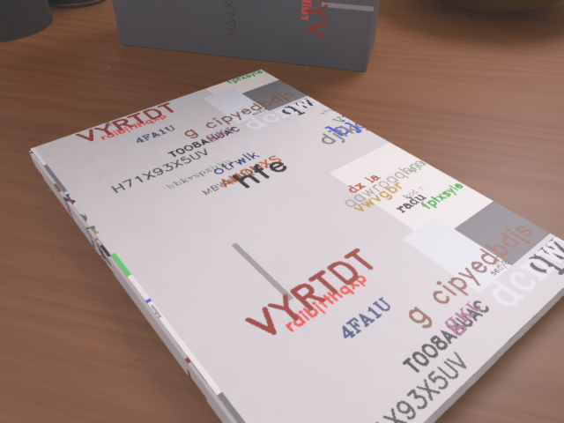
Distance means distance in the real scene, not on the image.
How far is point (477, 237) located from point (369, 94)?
0.138m

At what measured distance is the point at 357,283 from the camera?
0.563 feet

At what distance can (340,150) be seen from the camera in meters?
0.234

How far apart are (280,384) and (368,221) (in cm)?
7.9

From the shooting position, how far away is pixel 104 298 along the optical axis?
7.08 inches

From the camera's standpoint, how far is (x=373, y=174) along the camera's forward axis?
0.720 ft

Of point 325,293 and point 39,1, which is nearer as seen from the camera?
point 325,293

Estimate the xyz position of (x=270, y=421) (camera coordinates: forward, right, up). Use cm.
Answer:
(13.4, -0.3, -5.8)

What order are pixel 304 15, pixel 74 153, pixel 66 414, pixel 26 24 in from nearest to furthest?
pixel 66 414
pixel 74 153
pixel 304 15
pixel 26 24

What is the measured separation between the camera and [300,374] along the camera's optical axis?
145 millimetres

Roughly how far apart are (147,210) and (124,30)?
0.657 ft

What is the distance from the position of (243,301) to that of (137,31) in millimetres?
252

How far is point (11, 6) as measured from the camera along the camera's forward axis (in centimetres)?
34.8

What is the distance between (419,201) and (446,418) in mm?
89

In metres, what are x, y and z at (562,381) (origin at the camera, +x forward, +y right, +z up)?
(0.156, 0.089, -0.054)

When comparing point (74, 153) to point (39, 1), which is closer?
point (74, 153)

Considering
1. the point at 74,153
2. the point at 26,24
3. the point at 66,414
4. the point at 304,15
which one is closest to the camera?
the point at 66,414

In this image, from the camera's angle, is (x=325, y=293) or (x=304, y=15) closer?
(x=325, y=293)

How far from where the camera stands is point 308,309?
0.163 m

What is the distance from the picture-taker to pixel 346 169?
222mm

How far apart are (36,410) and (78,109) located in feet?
0.609

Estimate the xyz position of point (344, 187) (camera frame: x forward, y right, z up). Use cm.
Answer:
(21.3, 2.7, 1.0)

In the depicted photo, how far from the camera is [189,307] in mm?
164
